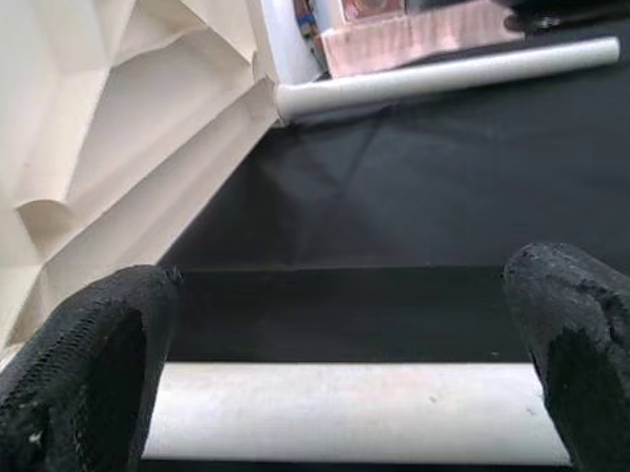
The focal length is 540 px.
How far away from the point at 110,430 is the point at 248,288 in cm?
24.2

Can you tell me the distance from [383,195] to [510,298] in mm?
295

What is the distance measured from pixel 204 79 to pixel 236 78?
0.063m

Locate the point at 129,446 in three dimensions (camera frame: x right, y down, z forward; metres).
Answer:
(-0.026, 0.029, 0.076)

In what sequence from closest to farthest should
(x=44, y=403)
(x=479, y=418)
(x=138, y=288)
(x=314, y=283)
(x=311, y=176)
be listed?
(x=44, y=403), (x=138, y=288), (x=479, y=418), (x=314, y=283), (x=311, y=176)

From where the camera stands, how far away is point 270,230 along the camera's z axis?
376mm

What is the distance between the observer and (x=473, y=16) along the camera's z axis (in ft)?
4.131

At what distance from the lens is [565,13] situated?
0.968 m

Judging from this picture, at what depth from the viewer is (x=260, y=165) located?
51.7cm

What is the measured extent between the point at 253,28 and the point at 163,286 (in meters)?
0.445

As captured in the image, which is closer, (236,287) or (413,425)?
(413,425)

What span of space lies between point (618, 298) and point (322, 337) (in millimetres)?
195

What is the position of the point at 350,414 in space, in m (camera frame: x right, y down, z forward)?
(0.011, 0.056, 0.172)

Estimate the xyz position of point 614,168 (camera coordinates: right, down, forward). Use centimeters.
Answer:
(19.0, -4.3, 34.6)

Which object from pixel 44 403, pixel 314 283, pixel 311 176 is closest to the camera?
pixel 44 403

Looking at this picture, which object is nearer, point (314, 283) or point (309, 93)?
point (314, 283)

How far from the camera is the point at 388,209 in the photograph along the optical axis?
369 millimetres

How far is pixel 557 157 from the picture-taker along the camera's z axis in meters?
0.380

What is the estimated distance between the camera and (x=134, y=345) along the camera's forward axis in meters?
0.078

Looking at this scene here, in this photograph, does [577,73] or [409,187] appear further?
[577,73]

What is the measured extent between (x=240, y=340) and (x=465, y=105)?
37.4 cm

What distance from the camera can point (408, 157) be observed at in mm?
450

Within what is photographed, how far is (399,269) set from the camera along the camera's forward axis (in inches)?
11.76
